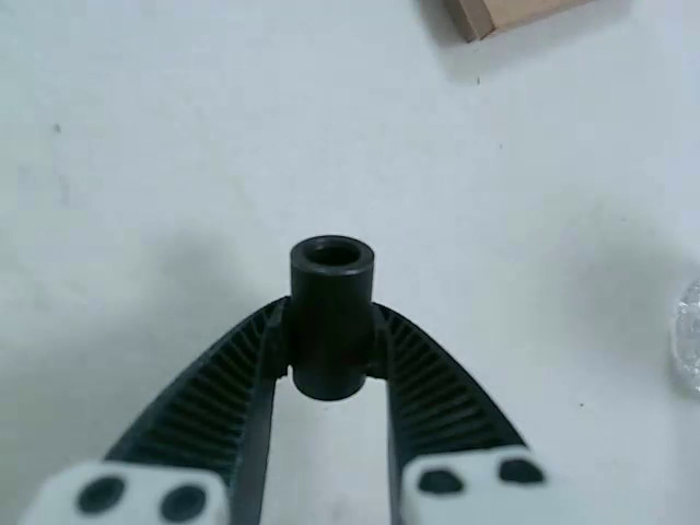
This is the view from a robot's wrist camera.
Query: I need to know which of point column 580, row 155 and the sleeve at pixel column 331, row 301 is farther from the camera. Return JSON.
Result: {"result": "point column 580, row 155"}
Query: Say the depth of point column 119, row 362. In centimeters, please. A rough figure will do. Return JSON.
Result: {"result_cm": 13}
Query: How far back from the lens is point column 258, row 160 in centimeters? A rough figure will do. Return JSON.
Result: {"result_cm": 15}
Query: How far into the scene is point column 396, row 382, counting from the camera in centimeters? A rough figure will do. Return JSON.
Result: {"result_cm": 10}
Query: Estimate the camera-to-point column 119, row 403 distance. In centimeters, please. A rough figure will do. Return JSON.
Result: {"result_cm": 13}
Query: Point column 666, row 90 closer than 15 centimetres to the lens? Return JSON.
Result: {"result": false}
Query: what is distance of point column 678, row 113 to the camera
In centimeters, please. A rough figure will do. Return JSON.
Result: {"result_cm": 25}
